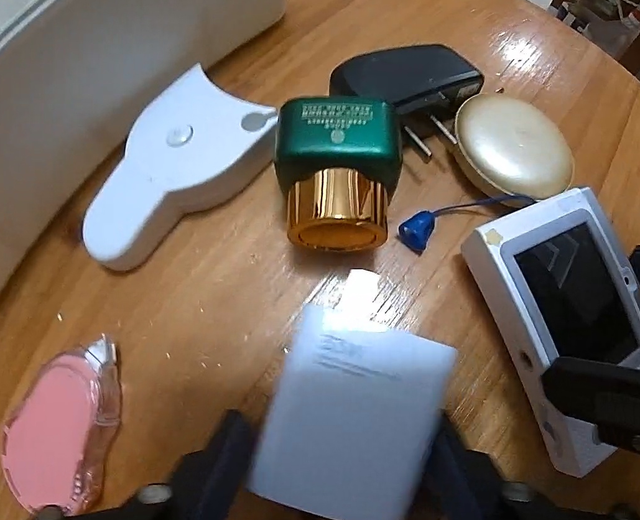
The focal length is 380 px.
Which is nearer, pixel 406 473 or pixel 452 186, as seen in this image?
pixel 406 473

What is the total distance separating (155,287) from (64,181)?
0.207ft

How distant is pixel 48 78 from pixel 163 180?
59 mm

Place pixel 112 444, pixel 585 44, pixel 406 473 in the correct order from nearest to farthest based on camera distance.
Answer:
pixel 406 473 → pixel 112 444 → pixel 585 44

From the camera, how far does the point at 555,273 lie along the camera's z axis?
0.337ft

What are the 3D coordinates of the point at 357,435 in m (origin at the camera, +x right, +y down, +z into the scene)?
(0.010, 0.046, 0.093)

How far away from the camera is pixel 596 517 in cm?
5.3

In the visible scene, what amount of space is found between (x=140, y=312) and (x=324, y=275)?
6.9 centimetres

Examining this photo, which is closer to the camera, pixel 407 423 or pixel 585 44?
pixel 407 423

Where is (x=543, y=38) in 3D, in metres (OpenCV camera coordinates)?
(0.130, -0.140, 0.173)

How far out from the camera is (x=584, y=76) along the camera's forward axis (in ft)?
0.54

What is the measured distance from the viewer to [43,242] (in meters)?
0.14

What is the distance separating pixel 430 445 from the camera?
9.4 centimetres

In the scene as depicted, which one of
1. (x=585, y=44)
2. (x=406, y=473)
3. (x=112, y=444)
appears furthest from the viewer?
(x=585, y=44)

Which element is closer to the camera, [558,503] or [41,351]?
[558,503]

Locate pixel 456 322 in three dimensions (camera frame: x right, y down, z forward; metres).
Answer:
(0.046, 0.020, 0.123)

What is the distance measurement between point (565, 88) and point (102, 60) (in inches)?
8.32

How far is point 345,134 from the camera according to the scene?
104 mm

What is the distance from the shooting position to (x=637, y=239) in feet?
0.43

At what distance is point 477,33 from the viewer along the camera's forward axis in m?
0.17

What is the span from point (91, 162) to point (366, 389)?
5.50 inches

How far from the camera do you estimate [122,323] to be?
0.417 ft

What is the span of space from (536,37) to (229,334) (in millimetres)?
230
